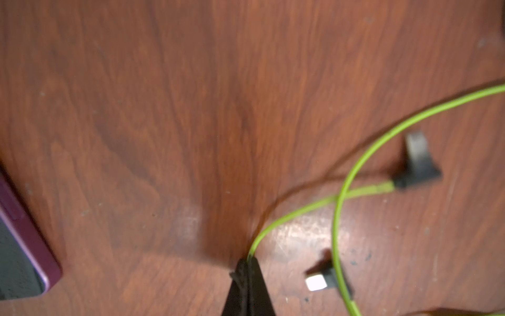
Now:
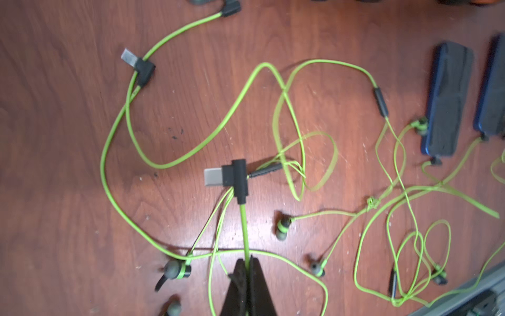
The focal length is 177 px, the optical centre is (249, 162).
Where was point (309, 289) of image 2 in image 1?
out of view
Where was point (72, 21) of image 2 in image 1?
[274, 72]
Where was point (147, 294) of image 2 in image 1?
out of view
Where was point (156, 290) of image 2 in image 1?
out of view
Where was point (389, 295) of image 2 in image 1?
out of view
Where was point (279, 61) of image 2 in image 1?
out of view
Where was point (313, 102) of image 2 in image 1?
out of view
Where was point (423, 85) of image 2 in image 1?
out of view
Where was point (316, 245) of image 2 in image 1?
out of view
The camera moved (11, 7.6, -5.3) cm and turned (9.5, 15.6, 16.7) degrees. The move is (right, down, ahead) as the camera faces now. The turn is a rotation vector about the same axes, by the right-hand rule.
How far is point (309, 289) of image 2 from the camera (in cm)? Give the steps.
Match in image 1: out of view, so can't triangulate
Depth by eye ~ 21.5 cm
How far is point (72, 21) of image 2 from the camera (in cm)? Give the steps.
Match in image 1: (274, 72)
Lens distortion: small, but non-square pixels can throw off triangulation
Depth by eye ~ 12.8 cm
